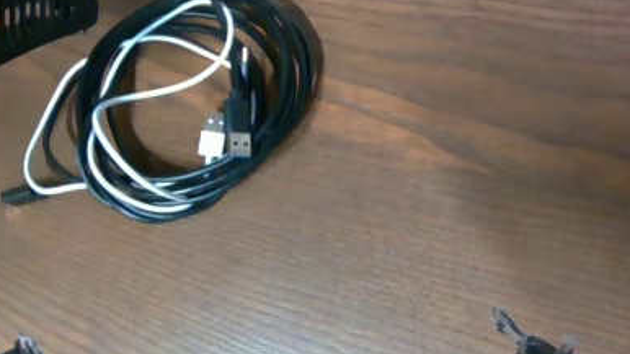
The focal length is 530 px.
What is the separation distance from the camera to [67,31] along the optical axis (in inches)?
9.94

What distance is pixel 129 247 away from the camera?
307 mm

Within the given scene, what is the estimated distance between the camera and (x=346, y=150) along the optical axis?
0.942 ft

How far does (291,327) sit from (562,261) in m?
0.131

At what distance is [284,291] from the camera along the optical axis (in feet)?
0.904

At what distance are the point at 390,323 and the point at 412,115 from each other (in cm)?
10.7

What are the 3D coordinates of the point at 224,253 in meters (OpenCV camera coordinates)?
(-0.051, 0.043, 0.290)

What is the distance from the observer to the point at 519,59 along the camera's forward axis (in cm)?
27.7

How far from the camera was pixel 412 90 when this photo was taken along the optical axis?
287 mm

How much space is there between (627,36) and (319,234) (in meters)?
0.173

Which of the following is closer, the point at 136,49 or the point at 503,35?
the point at 503,35

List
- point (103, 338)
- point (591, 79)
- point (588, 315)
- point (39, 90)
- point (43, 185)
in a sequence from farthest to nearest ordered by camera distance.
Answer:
point (39, 90)
point (43, 185)
point (103, 338)
point (591, 79)
point (588, 315)

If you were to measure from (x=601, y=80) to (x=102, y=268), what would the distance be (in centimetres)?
28.4

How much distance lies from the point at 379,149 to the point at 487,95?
5.9 cm

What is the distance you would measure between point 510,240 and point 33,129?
12.05 inches

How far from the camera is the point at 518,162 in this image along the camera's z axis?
0.864 feet

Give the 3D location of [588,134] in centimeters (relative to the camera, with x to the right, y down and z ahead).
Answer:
(12.5, -1.9, 25.9)

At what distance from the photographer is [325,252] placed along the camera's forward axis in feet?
0.905

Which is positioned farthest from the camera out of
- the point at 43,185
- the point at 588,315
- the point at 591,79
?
the point at 43,185

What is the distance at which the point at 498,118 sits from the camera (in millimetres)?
272

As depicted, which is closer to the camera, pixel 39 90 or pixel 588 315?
pixel 588 315

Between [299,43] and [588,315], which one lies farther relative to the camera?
[299,43]

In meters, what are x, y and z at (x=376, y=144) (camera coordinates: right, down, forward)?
(0.031, -0.017, 0.284)
